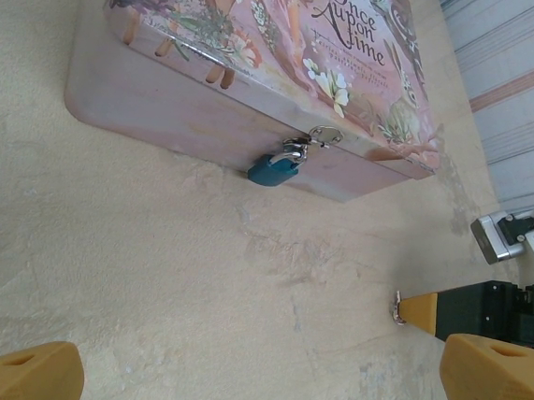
Query: Camera view: the tiny blue padlock left or right of the gripper?
Result: Right.
Query: Is the tiny blue padlock still farther away than 6.6 centimetres along the line the tool tip is pointing?
Result: Yep.
